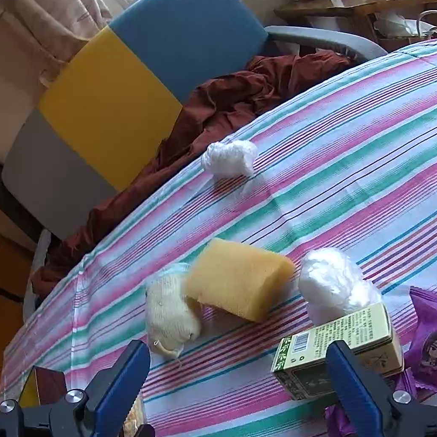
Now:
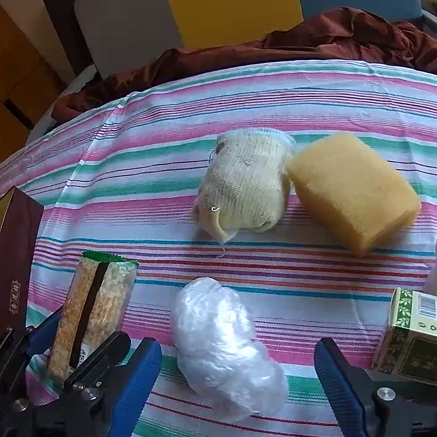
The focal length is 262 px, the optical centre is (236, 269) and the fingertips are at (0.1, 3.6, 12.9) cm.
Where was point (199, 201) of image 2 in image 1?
[148, 339]
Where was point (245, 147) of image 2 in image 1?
[156, 291]
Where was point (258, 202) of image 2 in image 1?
[177, 326]
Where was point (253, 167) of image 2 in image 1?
[164, 305]
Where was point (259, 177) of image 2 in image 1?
[170, 310]
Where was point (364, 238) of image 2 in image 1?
[245, 317]
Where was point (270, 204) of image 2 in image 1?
[185, 322]
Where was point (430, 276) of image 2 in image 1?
[309, 310]
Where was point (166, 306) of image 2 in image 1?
[166, 410]
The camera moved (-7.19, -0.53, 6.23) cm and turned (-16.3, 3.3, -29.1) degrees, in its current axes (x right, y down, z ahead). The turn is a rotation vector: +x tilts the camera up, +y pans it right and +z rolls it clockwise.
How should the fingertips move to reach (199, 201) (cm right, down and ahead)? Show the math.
In image 1: (148, 339)
Lens distortion: too large to triangulate
Depth ≈ 14.8 cm
Right of the camera ≈ -2.2 cm
Down from the camera ≈ -4.0 cm
From the fingertips = (right, down, depth) - fingertips = (-2.2, -4.0, 14.8) - (0.1, 3.6, 12.9) = (-2.3, -7.6, 1.9) cm
Would the fingertips close on that exact spot? no
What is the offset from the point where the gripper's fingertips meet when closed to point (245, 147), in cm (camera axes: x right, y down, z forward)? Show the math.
In image 1: (156, 291)
Lens distortion: noticeable, but triangulation still works here
Corrected for the turn = (156, 291) rotated by (16.3, -3.3, 29.1) degrees = (155, 170)
Parallax in x = 155 - 245 = -90 px
Pixels from centre = 155 - 236 = -81 px
Depth = (focal length * move right - pixels from centre * move ahead) / parallax = (262 * (-7.19) - (-81) * 6.23) / (-90) = (-1883.78 - (-504.63)) / (-90) = -1379.15 / (-90) = 15.3 cm
Right of the camera ≈ 0.5 cm
Down from the camera ≈ -7.7 cm
From the fingertips = (right, down, depth) - fingertips = (0.5, -7.7, 15.3) - (0.1, 3.6, 12.9) = (0.4, -11.3, 2.4) cm
Would the fingertips close on that exact spot? no
